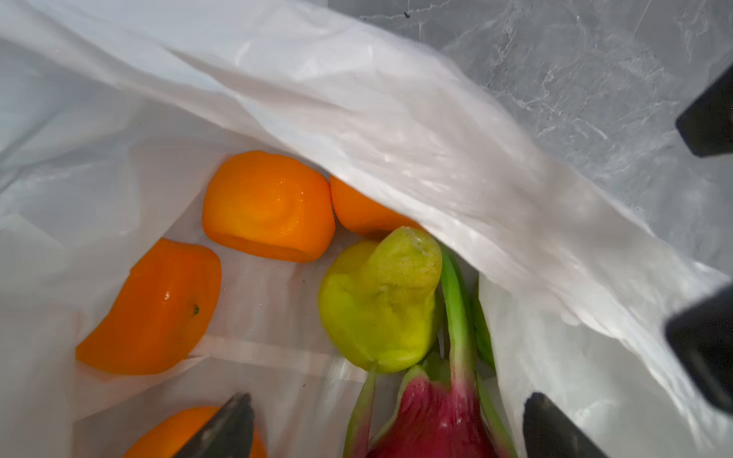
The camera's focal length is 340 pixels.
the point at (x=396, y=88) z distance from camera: 8 cm
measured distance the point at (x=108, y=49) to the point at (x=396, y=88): 6 cm
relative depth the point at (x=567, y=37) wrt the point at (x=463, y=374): 11 cm
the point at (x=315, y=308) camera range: 22 cm
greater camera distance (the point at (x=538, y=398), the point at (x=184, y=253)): the point at (x=184, y=253)
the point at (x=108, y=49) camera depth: 7 cm
